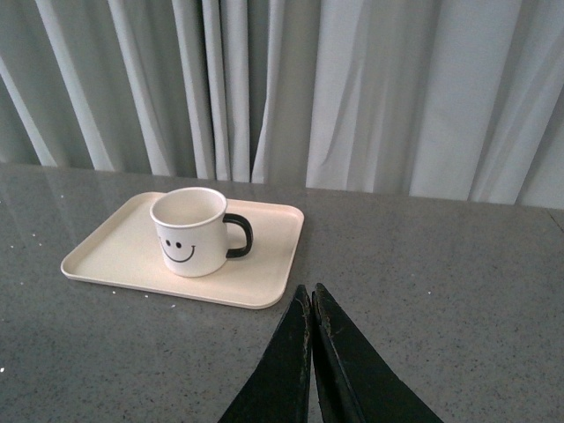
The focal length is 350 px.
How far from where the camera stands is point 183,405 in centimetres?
31.7

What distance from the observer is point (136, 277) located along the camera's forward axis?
460mm

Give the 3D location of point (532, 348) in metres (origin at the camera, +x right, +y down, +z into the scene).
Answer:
(0.264, 0.140, 0.366)

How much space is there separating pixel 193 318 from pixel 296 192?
1.096 feet

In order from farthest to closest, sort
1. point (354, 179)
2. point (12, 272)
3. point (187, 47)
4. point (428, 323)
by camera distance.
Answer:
point (354, 179) > point (187, 47) > point (12, 272) > point (428, 323)

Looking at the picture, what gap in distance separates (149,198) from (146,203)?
0.036 ft

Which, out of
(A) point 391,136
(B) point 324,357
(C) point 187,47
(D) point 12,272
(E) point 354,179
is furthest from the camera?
(E) point 354,179

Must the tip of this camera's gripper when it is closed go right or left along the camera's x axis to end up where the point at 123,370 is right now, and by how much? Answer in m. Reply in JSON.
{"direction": "left", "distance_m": 0.166}

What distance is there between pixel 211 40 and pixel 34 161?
556mm

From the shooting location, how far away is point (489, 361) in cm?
35.3

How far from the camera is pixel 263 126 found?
612 mm

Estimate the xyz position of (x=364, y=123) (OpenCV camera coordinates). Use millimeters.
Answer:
(134, -150, 572)

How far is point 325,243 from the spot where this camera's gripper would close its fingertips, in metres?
0.43

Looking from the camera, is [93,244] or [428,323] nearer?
[428,323]

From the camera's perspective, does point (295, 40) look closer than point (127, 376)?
No

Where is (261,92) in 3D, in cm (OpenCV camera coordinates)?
(-3.5, -20.9, 59.1)

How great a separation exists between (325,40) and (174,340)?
449mm

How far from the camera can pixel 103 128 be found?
0.68 metres

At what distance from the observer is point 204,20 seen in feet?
1.71

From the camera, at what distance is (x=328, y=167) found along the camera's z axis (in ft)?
2.10

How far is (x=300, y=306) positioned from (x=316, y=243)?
1.456 feet

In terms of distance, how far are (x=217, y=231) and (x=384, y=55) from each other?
35.0 cm

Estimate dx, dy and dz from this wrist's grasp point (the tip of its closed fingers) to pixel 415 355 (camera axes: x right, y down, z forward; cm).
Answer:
(13.0, 12.2, 26.1)

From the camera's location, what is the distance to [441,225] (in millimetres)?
568

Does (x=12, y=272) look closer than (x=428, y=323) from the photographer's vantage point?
No

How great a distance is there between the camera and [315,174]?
2.166 feet

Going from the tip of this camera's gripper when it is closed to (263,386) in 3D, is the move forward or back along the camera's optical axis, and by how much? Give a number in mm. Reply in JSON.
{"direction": "back", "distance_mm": 38}
